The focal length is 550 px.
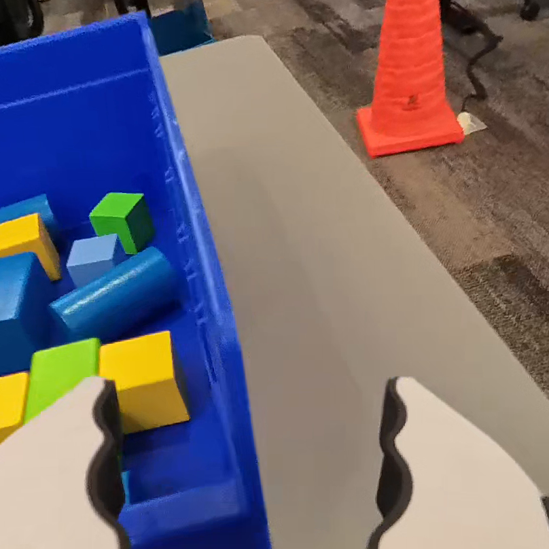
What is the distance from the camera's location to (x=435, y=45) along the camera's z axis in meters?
1.83

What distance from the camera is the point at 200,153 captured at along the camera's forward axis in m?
0.45

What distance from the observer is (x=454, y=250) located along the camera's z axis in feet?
4.76

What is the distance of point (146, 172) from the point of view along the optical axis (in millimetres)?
375

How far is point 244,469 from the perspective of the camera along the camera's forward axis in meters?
0.14

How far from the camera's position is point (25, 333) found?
257 mm
